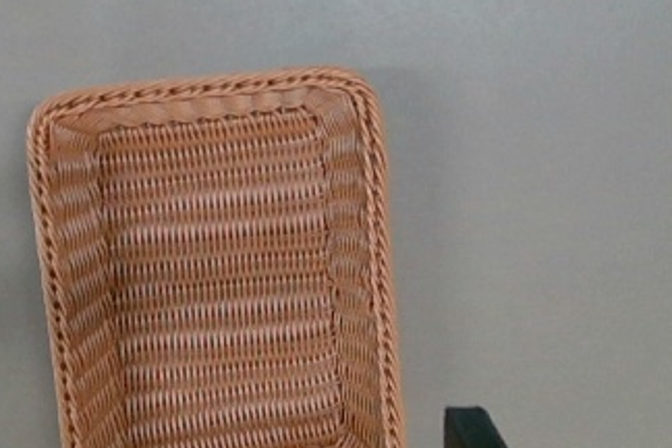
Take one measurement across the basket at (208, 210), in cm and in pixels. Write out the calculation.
True span ≈ 24.2 cm
Edges: (50, 325), (393, 294)
Apparent span = √((393 - 50)² + (325 - 294)²) = 344 px
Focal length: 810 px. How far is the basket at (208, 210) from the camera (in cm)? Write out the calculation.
Distance = focal length · true span / apparent span = 810 · 24.2 / 344 = 57.0 cm
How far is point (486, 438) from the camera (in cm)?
13.3
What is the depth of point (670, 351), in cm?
62.9
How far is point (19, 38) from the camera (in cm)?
60.2
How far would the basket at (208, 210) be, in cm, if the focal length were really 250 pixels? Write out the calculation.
Distance = focal length · true span / apparent span = 250 · 24.2 / 344 = 17.6 cm
